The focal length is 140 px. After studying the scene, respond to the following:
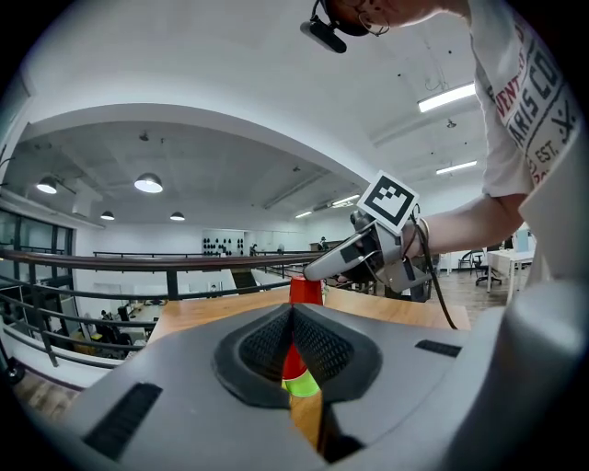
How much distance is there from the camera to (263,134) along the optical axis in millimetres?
1139

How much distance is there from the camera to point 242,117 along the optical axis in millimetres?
935

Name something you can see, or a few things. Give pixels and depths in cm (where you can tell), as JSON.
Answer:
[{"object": "red cup", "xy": [305, 291], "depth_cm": 18.1}, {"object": "green cup", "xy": [301, 384]}]

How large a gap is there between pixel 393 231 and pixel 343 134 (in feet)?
8.543

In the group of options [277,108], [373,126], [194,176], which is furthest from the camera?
[194,176]

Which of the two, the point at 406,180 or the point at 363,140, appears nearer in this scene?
the point at 363,140

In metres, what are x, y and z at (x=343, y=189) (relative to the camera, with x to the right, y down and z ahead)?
(2.018, -1.852, 5.003)

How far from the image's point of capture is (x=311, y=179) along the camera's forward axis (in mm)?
4401

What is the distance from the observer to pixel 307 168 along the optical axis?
384.1 cm

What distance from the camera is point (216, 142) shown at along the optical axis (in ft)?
8.192

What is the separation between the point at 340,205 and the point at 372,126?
344.1 centimetres

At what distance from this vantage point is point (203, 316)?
467mm

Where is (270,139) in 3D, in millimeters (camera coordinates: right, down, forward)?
(-211, -976, 1211)

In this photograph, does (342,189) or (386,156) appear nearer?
(386,156)

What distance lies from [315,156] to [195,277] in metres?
6.033

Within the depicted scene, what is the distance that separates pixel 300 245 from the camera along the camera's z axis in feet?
20.444

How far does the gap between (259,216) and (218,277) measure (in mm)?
3245

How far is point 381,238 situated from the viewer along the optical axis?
153 millimetres
